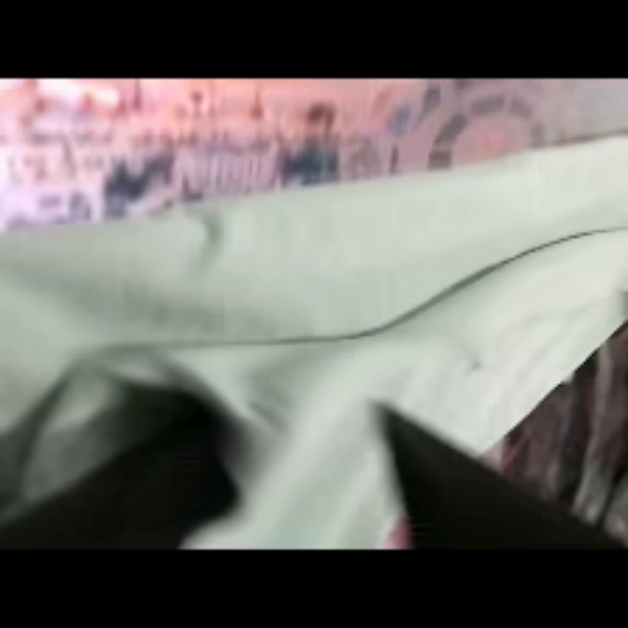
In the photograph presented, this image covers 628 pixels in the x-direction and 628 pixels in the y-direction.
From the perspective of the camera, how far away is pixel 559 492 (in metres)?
0.818

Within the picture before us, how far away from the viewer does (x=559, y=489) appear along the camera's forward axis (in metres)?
0.817
